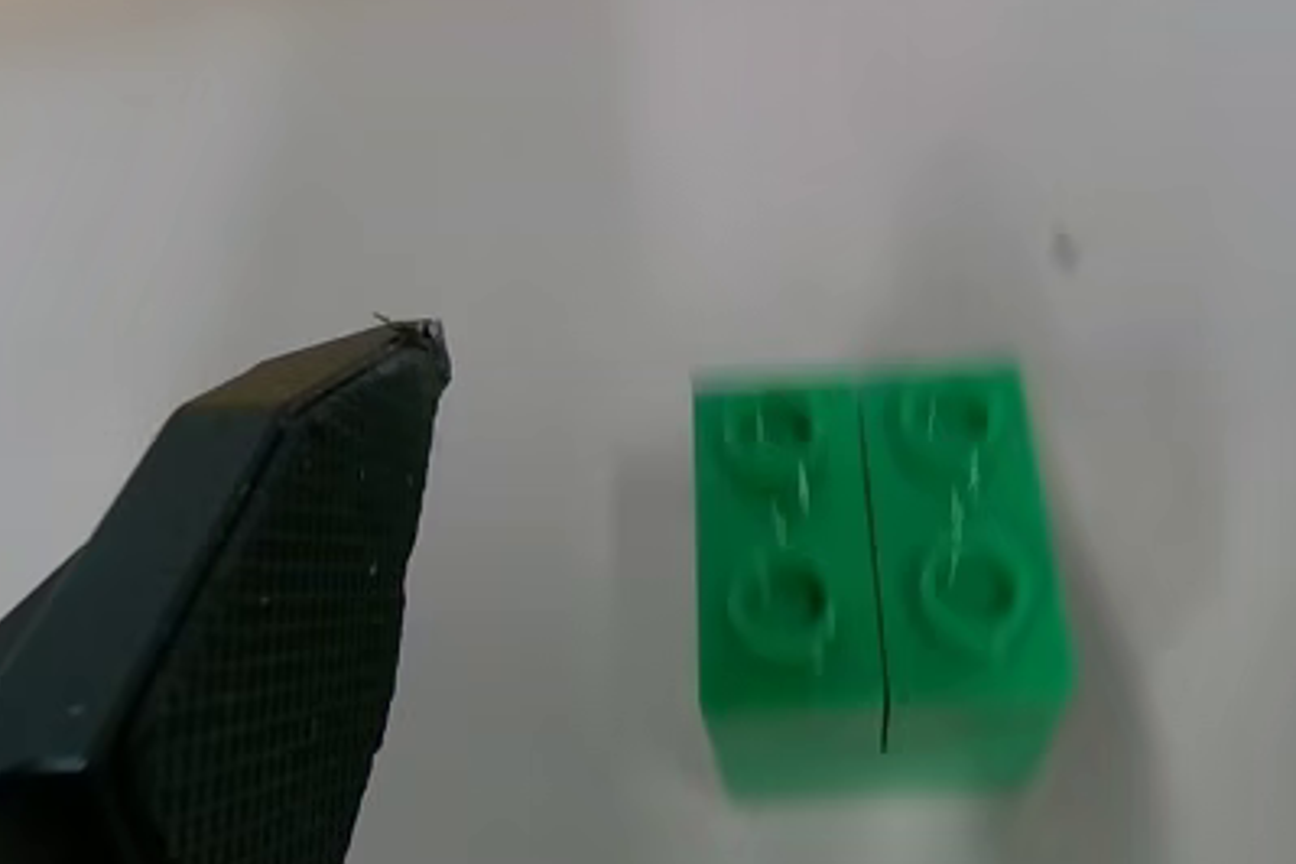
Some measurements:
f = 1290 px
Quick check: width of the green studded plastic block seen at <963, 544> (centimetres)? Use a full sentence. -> The estimated width of the green studded plastic block seen at <963, 544> is 1.7 cm.
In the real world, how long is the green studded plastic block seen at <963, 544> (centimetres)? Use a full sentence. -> Judging from the image, the green studded plastic block seen at <963, 544> is about 4.6 cm long.
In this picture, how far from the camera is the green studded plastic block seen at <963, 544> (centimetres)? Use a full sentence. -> Seen from the camera, the green studded plastic block seen at <963, 544> lies at a depth of 12.2 cm.
